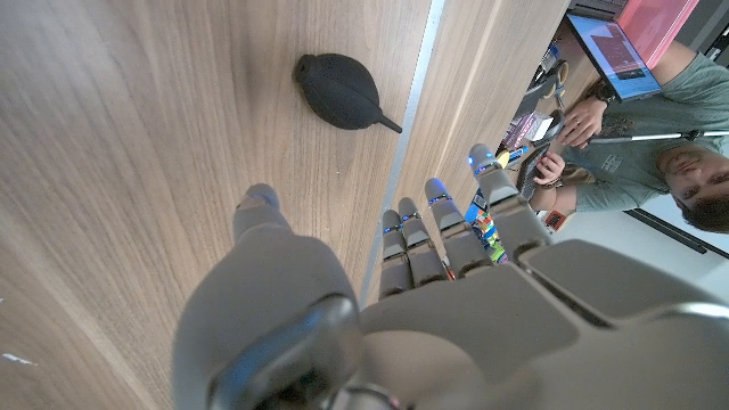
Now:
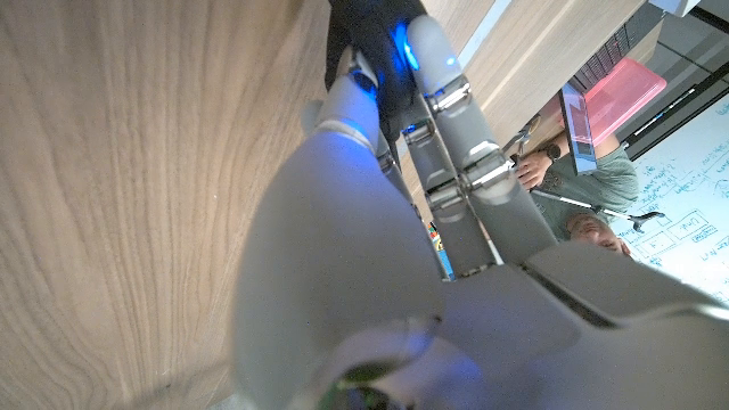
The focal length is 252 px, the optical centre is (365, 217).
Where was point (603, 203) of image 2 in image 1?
[699, 126]
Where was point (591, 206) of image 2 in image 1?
[682, 135]
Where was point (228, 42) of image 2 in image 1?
[249, 96]
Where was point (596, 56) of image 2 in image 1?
out of view
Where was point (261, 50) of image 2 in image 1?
[269, 94]
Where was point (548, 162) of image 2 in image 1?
[601, 105]
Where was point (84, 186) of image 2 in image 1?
[191, 214]
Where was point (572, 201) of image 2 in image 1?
[651, 136]
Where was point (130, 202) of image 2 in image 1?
[217, 222]
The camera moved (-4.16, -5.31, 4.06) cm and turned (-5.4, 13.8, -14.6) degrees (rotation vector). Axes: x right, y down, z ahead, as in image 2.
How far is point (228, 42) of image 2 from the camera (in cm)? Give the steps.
Same point in image 1: (249, 96)
Lens distortion: small, but non-square pixels can throw off triangulation
Depth ≈ 13.1 cm
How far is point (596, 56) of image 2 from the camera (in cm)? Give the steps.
Same point in image 1: out of view, so can't triangulate
Depth ≈ 57.0 cm
